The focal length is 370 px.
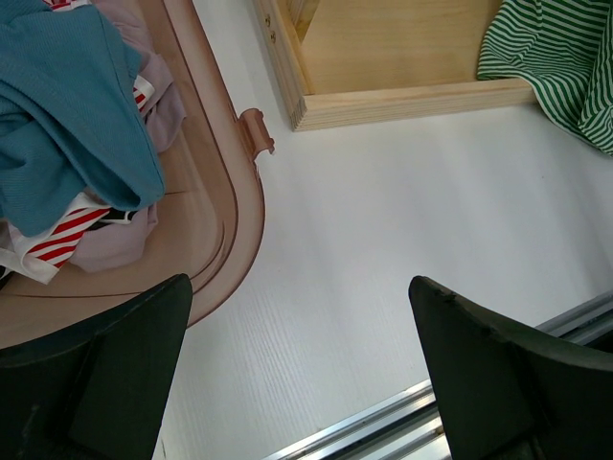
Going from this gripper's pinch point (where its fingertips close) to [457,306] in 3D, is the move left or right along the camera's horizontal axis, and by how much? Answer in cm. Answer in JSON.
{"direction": "right", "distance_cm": 4.5}

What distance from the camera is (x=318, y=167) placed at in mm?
434

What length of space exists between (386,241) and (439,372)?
1.067ft

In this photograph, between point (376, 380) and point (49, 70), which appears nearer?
point (49, 70)

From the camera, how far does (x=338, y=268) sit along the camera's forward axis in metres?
0.41

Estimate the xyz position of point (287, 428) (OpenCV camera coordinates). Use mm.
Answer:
(-19, 185, 352)

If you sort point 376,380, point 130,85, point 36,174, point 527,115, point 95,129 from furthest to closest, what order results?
point 527,115, point 376,380, point 130,85, point 95,129, point 36,174

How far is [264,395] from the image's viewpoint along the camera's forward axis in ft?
1.16

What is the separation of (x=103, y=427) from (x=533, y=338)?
9.9cm

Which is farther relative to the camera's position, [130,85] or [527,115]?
[527,115]

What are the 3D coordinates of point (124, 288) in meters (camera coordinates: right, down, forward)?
(-0.158, 0.048, 0.320)

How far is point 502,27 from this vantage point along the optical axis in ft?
1.88

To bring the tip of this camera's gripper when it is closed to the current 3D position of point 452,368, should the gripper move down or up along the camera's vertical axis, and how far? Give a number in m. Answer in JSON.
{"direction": "down", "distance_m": 0.020}

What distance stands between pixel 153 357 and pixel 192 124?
27.7 cm

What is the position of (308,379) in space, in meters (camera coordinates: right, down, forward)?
(0.001, 0.144, 0.370)

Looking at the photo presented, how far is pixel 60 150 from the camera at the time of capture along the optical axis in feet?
0.77

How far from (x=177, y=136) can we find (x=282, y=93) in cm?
14.0

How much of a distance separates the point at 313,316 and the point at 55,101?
0.929 ft

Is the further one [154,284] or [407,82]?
[407,82]

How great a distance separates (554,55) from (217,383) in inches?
26.19

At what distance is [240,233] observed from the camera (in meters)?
0.29

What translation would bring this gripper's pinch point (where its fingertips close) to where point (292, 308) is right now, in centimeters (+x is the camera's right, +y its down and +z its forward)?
(-1.4, 5.7, 23.3)

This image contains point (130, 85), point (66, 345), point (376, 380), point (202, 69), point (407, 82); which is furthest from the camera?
point (407, 82)

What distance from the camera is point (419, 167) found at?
48.2 centimetres

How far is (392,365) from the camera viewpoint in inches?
15.82

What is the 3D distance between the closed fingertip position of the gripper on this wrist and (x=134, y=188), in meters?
0.17

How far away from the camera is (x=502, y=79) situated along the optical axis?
1.735 feet
